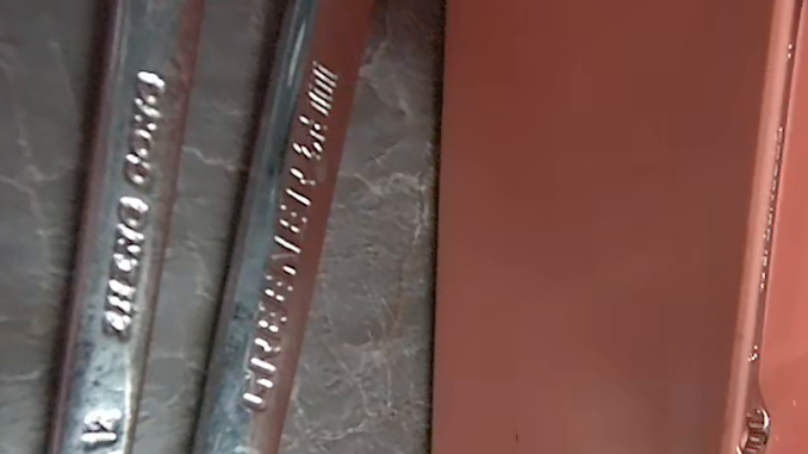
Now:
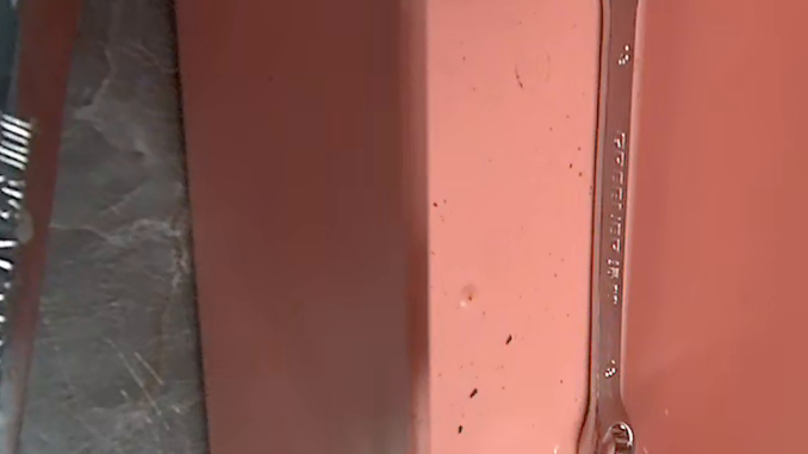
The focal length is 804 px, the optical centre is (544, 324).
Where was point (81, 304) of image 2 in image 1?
[346, 246]
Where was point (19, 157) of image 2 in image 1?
[325, 104]
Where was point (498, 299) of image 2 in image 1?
hidden
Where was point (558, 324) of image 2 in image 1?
hidden
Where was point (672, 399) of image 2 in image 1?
out of view
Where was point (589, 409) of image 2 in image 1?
hidden
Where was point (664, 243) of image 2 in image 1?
out of view
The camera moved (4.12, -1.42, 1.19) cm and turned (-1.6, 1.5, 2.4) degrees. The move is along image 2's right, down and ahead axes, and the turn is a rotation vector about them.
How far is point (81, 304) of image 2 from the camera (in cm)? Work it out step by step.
In image 1: (346, 246)
Lens distortion: small
With the camera's turn undone = (346, 246) rotated by (1.6, -1.5, -2.4) degrees = (319, 232)
Shift in x = 319 - 81 = 238 px
Pixels from centre = 319 - 544 = -225 px
Depth = (focal length × move right - pixels from centre × move ahead) / shift = (804 × 4.12 - (-225) × 1.19) / 238 = (3312.48 - (-267.75)) / 238 = 3580.23 / 238 = 15.0 cm
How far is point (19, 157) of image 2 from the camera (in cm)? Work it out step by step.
In image 1: (325, 104)
Lens distortion: small, but non-square pixels can throw off triangulation
Depth ≈ 13.4 cm
